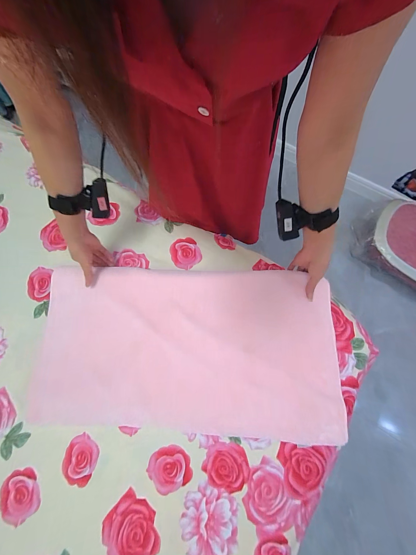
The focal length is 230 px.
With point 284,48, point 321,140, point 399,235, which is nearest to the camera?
point 284,48

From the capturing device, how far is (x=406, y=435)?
37.21 inches

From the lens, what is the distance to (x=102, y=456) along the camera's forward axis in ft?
1.600

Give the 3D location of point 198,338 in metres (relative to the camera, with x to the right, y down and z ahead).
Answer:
(-0.021, 0.135, 0.508)

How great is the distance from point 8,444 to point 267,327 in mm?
609

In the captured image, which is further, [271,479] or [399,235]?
[399,235]

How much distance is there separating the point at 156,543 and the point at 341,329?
0.564 metres

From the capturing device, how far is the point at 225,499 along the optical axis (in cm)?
45.4

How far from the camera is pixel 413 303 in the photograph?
1051 millimetres

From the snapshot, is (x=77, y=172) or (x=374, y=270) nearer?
(x=77, y=172)

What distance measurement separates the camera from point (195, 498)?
459mm

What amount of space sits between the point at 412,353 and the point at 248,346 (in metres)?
1.011

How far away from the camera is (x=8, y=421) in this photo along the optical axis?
509 millimetres

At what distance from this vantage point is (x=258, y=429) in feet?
1.515

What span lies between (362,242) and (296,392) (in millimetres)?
952

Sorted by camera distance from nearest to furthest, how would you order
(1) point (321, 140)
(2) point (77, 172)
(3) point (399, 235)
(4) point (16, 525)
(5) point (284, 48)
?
1. (5) point (284, 48)
2. (1) point (321, 140)
3. (2) point (77, 172)
4. (4) point (16, 525)
5. (3) point (399, 235)

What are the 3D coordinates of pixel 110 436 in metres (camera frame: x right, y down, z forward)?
(-0.211, 0.344, 0.498)

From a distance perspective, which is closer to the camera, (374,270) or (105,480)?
(105,480)

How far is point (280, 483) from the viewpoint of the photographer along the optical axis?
0.454 metres

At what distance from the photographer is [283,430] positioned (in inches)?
17.96

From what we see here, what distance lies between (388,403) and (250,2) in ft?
4.374

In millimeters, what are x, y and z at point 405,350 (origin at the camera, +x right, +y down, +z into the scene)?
(899, 333, 1051)

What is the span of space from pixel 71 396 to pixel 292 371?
1.626ft
